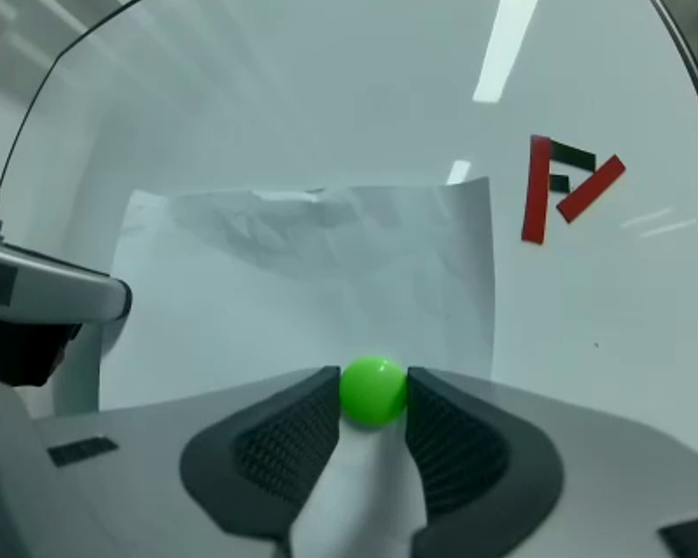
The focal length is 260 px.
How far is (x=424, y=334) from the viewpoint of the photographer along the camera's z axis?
0.112 m

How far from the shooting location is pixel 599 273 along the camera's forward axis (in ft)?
0.308

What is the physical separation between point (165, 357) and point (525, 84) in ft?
0.851

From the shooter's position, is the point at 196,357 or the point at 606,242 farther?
the point at 196,357

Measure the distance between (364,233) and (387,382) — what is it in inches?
2.59

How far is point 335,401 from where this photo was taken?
0.111 metres

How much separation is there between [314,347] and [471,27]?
0.700 feet

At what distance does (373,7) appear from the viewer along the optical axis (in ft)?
0.420

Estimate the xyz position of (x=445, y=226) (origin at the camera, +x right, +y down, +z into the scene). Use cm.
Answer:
(4.3, -2.3, 11.1)

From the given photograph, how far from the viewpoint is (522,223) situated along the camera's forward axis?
0.104 metres

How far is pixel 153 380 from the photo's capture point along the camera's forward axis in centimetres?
14.0

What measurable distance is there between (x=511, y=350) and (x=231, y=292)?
5.33 inches

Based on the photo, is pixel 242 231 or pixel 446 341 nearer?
pixel 446 341

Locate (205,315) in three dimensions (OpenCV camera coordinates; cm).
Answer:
(-7.7, 2.1, 13.5)

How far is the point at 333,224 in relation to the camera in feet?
0.398

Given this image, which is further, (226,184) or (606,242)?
(226,184)

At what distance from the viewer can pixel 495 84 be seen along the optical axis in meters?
0.108

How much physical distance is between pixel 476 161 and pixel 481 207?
2.4 cm

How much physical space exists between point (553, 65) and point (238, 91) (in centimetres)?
20.7

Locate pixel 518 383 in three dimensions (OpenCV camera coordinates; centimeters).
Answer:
(7.2, 4.8, 10.1)

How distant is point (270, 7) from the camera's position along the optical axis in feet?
0.492
